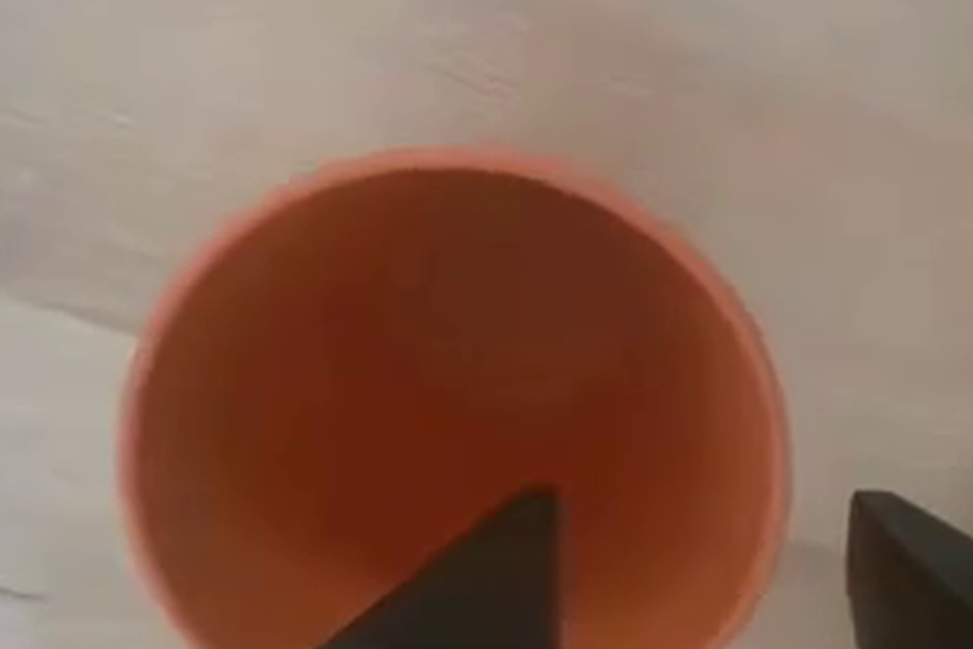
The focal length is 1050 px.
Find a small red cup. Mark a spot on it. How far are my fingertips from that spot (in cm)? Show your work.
Where the fingertips would meet: pixel (723, 531), depth ~ 10.9 cm
Small red cup: pixel (451, 416), depth ~ 20.0 cm
Ahead = object depth - fingertip depth = 20.0 - 10.9 = 9.1 cm
Right of the fingertips ~ -4.3 cm
Down from the fingertips ~ -0.7 cm
Distance = sqrt(ahead**2 + right**2 + down**2) = sqrt(9.1**2 + (-4.3)**2 + (-0.7)**2) = 10.1 cm
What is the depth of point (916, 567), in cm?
9.1
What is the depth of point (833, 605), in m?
0.230
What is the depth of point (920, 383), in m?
0.218
